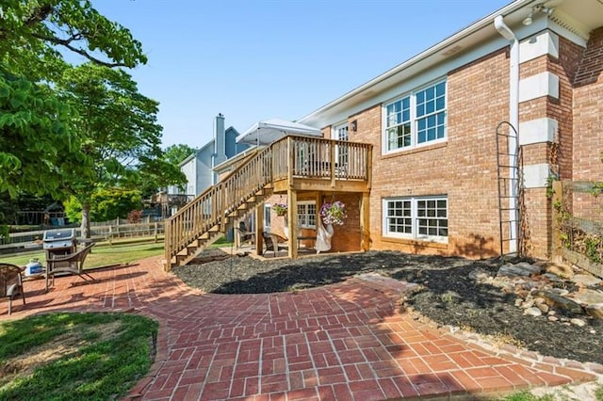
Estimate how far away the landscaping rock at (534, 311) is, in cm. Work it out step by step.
Edges: (523, 311), (541, 312)
Physical size ≈ 23.4 cm
Apparent size = √((541 - 523)² + (312 - 311)²) = 18 px
Focal length ≈ 310 px
Depth = focal length · physical size / apparent size = 310 · 23.4 / 18 = 403.0 cm
